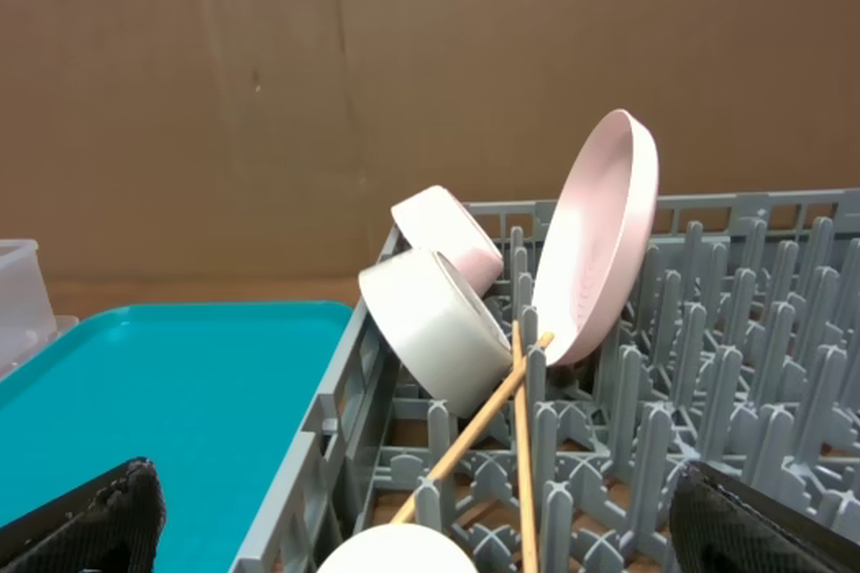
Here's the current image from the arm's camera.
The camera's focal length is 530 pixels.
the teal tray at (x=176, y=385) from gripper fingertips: 428 mm
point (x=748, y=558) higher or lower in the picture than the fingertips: lower
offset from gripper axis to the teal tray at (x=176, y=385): 211 mm left, then 196 mm down
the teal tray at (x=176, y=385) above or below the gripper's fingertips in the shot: above
